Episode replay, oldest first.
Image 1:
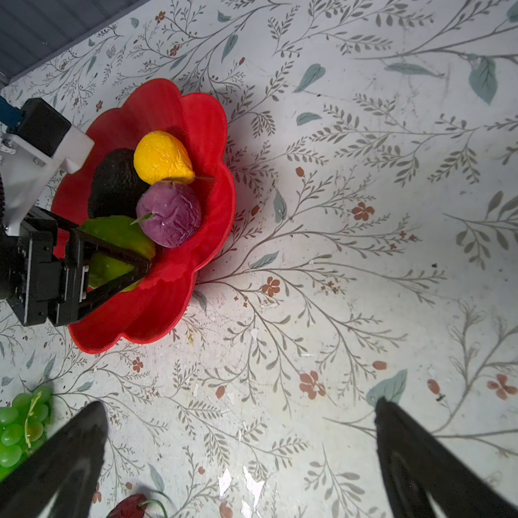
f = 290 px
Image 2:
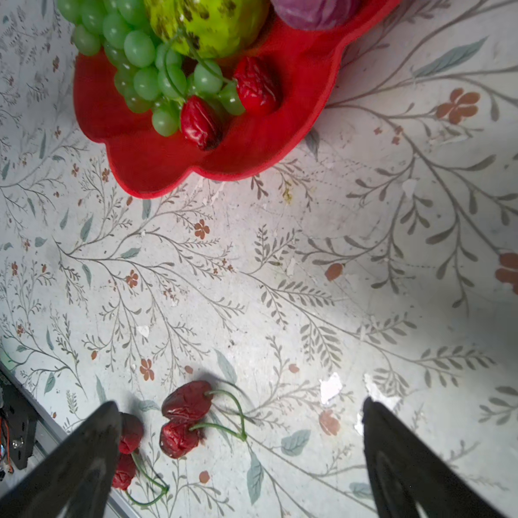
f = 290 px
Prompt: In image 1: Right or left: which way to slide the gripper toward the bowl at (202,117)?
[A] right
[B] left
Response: [B] left

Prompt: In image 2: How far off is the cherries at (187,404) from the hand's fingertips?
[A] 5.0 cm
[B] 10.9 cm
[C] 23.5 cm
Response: [B] 10.9 cm

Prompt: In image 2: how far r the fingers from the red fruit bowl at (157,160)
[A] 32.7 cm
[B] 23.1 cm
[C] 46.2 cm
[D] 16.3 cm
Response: [D] 16.3 cm

